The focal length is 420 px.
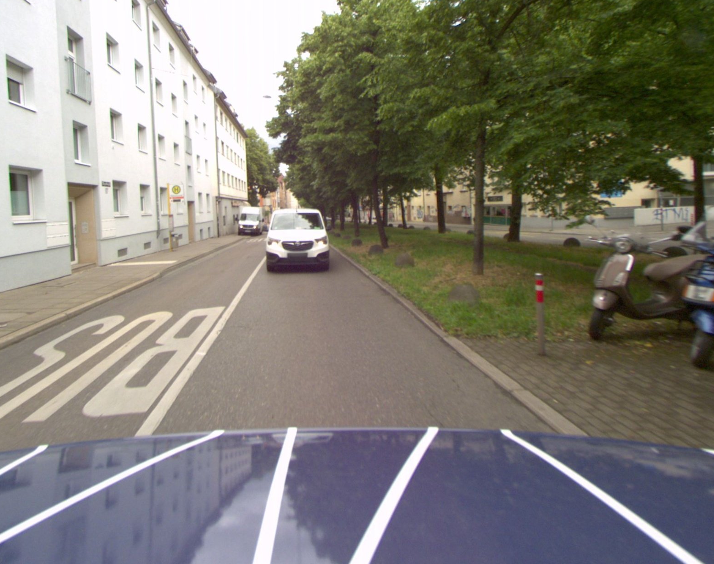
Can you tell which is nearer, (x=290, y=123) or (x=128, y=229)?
(x=128, y=229)

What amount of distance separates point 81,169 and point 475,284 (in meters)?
11.9

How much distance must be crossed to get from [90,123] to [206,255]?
7436mm

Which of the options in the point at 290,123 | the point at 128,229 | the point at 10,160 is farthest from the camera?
the point at 290,123

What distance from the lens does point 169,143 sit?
20.6m

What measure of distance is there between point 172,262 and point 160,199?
20.3 ft

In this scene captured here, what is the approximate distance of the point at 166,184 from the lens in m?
20.3

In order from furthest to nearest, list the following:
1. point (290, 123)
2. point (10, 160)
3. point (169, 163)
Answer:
point (290, 123)
point (169, 163)
point (10, 160)

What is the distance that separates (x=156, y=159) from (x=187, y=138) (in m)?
6.70

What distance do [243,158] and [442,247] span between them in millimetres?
41621

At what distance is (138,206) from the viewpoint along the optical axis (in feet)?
53.9

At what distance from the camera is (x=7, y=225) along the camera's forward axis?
28.0ft

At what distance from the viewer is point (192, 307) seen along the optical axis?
785cm

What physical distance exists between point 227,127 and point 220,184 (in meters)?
8.86

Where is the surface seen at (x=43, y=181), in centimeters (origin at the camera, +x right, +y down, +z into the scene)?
(-848, -262, 982)

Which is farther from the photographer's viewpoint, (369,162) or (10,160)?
(369,162)

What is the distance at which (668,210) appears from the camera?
92.2 feet

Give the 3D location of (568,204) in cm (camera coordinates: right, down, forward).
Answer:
(317, -123, 689)

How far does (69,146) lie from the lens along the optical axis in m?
11.0

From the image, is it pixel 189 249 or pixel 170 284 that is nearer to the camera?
pixel 170 284

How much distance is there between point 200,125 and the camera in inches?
1099

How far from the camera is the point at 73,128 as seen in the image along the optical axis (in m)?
11.6

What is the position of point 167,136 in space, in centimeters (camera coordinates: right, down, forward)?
(-1025, -775, 2031)
